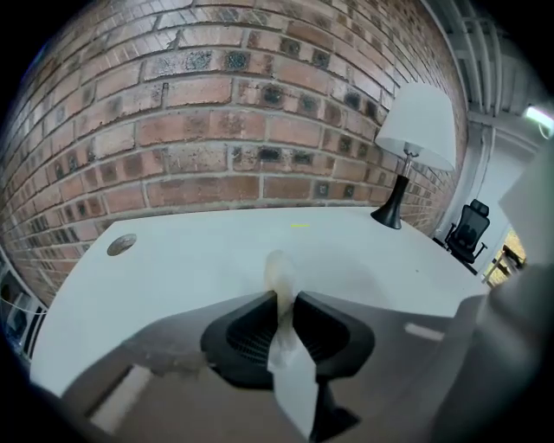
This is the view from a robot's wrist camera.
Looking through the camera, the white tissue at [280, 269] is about 11.4 centimeters away.
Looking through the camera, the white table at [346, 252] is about 18.7 centimeters away.
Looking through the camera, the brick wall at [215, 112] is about 16.7 centimeters away.
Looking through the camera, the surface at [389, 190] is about 42.2 centimeters away.
